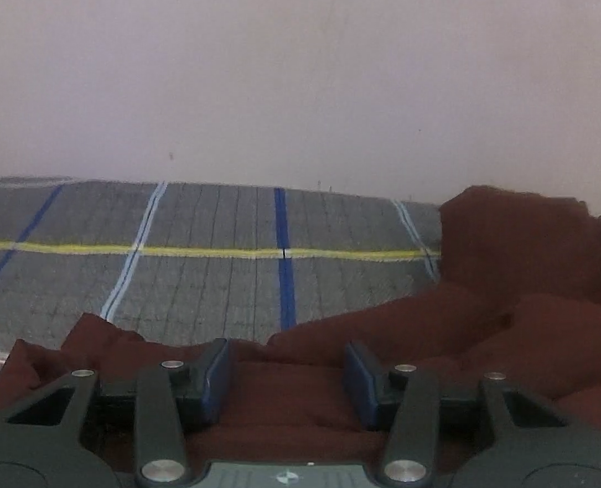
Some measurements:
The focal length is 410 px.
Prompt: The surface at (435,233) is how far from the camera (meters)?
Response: 0.299m.

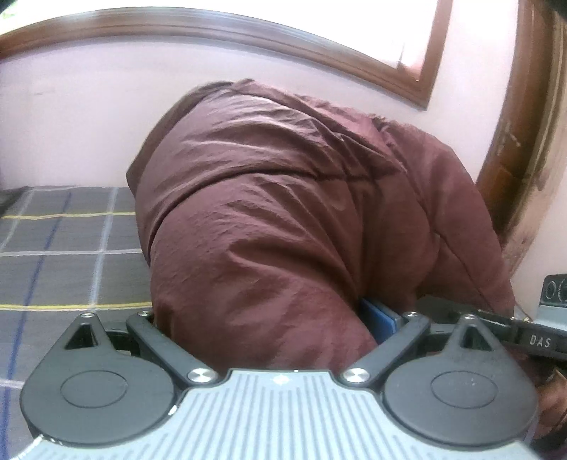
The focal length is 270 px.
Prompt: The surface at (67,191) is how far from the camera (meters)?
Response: 0.423m.

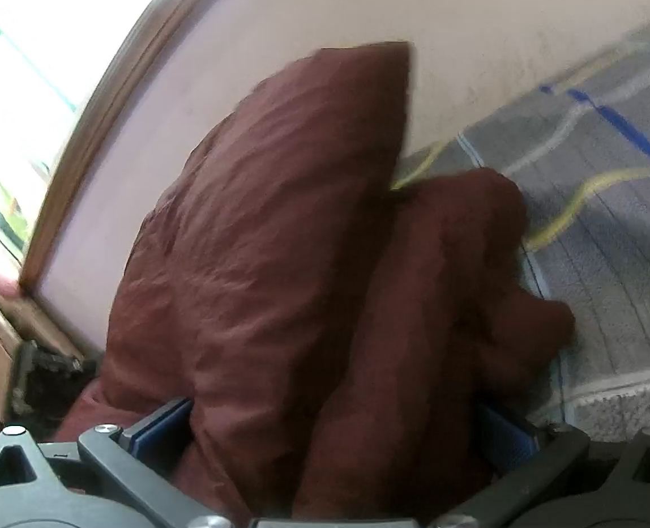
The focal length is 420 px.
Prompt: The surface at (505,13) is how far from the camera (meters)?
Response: 0.402m.

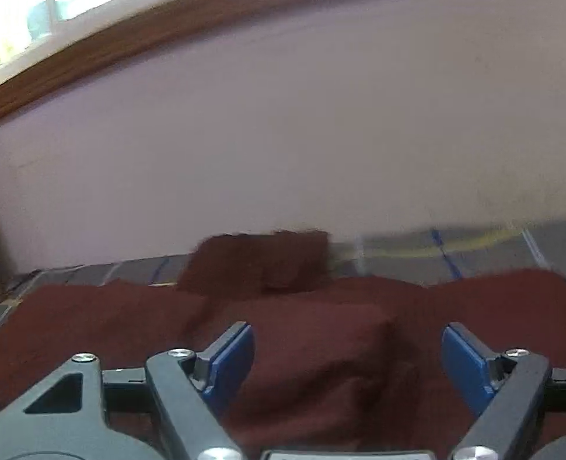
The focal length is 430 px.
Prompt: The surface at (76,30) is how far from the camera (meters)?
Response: 0.603m.

